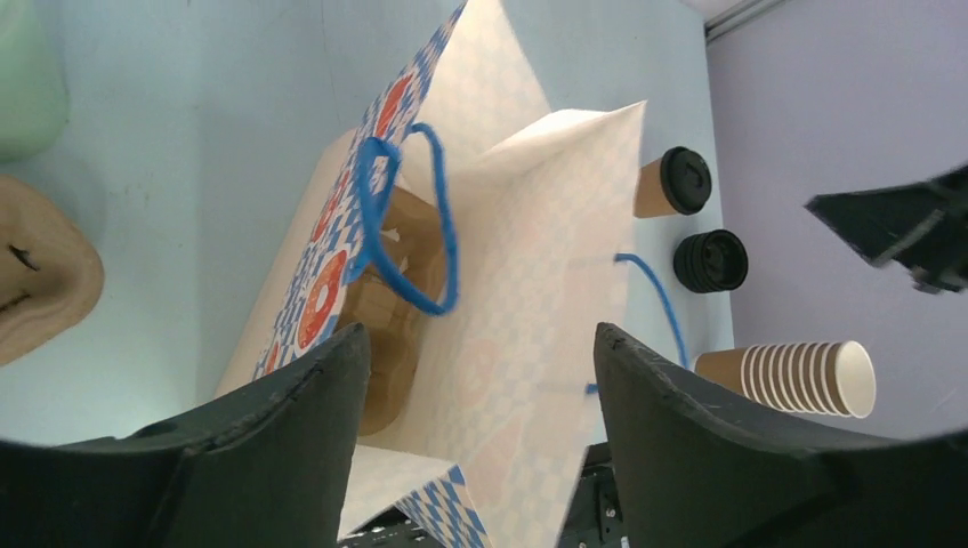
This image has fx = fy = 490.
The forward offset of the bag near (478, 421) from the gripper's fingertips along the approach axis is 2 inches.
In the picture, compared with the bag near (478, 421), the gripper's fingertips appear higher.
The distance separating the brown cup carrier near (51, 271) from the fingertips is 13 inches.
